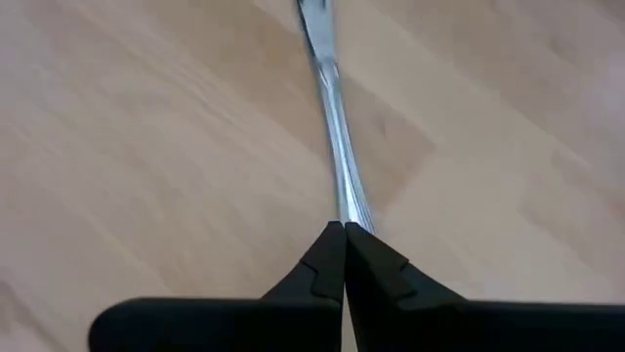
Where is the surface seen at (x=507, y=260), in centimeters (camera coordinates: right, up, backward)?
(9.5, -4.1, -15.3)

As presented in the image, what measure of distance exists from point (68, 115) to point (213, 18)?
0.094 metres

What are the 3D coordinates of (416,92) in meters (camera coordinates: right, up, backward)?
(0.057, 0.047, -0.174)

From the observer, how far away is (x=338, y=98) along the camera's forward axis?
16.9 centimetres

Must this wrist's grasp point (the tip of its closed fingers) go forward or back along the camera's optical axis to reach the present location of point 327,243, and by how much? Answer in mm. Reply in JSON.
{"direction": "back", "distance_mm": 26}

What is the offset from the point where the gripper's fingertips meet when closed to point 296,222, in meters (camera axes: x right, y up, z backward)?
(-0.019, -0.004, -0.044)

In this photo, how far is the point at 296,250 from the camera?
15.0 centimetres

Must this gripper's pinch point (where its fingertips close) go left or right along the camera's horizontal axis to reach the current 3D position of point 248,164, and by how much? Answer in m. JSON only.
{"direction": "left", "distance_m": 0.044}

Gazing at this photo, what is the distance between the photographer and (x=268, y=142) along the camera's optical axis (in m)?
0.163

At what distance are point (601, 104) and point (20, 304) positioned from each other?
0.314 meters

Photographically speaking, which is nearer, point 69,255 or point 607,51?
point 69,255

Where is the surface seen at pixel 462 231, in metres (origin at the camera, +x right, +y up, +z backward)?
(0.074, -0.027, -0.156)

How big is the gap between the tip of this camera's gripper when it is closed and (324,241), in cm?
2.5

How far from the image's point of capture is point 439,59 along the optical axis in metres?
0.180

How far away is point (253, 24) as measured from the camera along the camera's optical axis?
18.0 cm

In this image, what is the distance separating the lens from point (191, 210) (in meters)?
0.153

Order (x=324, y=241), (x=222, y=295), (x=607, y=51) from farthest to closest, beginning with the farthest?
(x=607, y=51) > (x=222, y=295) > (x=324, y=241)

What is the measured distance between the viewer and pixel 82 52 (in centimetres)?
17.1

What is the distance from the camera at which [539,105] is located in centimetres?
17.6

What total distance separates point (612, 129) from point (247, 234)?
20.8cm

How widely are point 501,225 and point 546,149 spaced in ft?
0.171

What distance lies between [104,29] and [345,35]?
136 mm

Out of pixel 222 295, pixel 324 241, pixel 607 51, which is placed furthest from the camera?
pixel 607 51

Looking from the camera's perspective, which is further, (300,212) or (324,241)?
(300,212)

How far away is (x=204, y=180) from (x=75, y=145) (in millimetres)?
69

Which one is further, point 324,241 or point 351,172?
point 351,172

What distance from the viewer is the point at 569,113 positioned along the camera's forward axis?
0.175 metres
